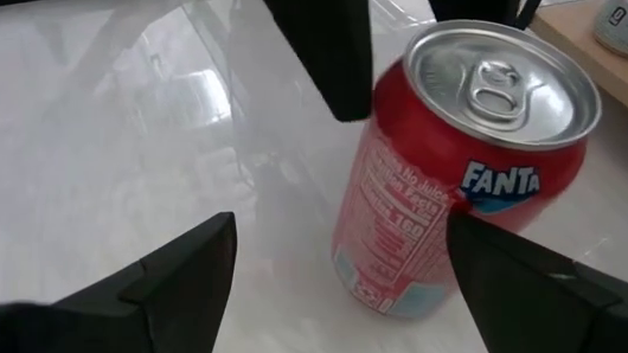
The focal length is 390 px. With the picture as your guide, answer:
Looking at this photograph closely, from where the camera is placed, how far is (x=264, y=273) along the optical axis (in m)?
0.21

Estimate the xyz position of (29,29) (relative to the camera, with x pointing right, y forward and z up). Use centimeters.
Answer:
(-23.0, 30.3, 11.9)

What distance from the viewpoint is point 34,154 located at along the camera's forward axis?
0.23m

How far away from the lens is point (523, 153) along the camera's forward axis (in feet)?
0.33

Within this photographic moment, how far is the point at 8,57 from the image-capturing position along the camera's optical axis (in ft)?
0.92

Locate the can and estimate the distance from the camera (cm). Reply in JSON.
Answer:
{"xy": [466, 159], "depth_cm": 10.2}

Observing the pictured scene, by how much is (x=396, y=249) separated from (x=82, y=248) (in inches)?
6.25

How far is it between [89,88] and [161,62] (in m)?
0.06

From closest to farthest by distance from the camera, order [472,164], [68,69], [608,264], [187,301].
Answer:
[187,301] → [472,164] → [608,264] → [68,69]

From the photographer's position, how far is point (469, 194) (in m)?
0.11

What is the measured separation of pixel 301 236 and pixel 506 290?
146 millimetres

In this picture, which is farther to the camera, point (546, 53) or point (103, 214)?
point (103, 214)

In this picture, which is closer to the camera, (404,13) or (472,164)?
(472,164)

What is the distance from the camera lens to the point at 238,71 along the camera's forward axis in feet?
0.98

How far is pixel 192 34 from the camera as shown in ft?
1.06

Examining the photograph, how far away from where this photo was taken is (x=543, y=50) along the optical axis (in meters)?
0.12

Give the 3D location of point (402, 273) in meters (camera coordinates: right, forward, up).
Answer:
(0.033, 0.147, -0.037)

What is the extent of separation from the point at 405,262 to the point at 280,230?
0.10m
